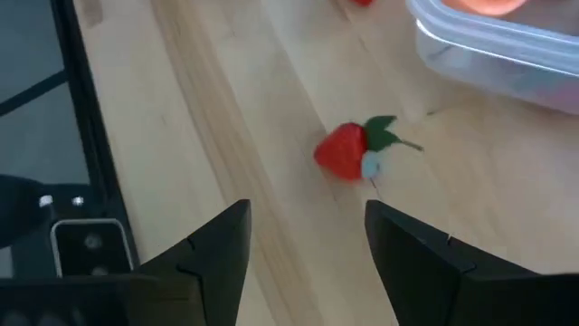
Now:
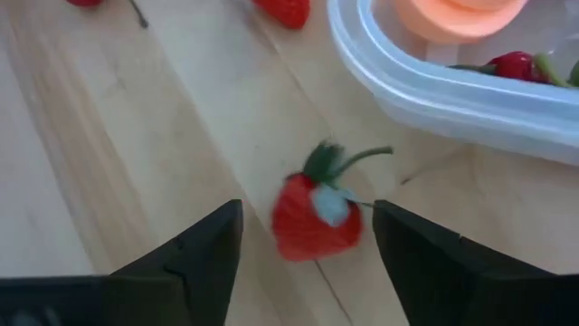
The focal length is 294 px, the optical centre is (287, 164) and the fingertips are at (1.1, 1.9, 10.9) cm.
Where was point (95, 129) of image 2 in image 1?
[213, 63]
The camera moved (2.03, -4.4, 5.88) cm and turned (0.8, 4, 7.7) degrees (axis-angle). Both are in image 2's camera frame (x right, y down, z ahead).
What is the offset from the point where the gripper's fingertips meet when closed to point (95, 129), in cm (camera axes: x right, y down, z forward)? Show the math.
Same point in image 1: (213, 63)
Lens distortion: small
Without the rotation = (213, 63) rotated by (-0.8, -4, -7.7) degrees = (178, 78)
Parallax in x = 178 - 95 = 83 px
Pixels from centre = 178 - 287 = -109 px
Depth = (focal length · move right - pixels from centre · move ahead) / parallax = (294 · 2.03 - (-109) · 5.88) / 83 = (596.82 - (-640.92)) / 83 = 1237.74 / 83 = 14.9 cm
Right of the camera ≈ -9.9 cm
Down from the camera ≈ -1.8 cm
From the fingertips = (right, down, depth) - fingertips = (-9.9, -1.8, 14.9) - (1.1, 1.9, 10.9) = (-11.0, -3.7, 4.0) cm
If I closed now, would that point be between the fingertips? no
